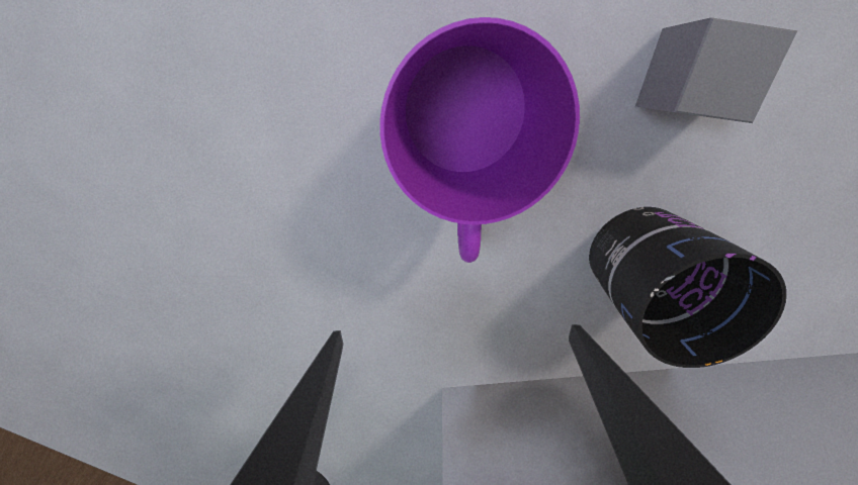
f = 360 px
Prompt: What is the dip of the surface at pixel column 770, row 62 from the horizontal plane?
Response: 0°.

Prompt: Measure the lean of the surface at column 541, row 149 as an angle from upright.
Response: 1°.

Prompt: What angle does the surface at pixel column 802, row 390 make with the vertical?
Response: 0°.

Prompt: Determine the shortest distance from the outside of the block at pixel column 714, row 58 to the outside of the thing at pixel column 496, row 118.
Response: 65 mm.

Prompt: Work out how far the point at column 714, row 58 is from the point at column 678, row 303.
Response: 155 mm.

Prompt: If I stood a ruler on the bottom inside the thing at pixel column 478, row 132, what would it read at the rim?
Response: 88 mm.

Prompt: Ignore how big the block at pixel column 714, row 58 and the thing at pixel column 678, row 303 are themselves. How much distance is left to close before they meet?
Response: 59 mm.

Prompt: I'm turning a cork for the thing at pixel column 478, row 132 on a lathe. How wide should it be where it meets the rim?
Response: 77 mm.

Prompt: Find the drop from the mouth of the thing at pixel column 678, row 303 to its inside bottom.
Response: 75 mm.

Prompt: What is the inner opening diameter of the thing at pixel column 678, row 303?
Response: 70 mm.

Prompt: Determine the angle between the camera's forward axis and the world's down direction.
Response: 25°.

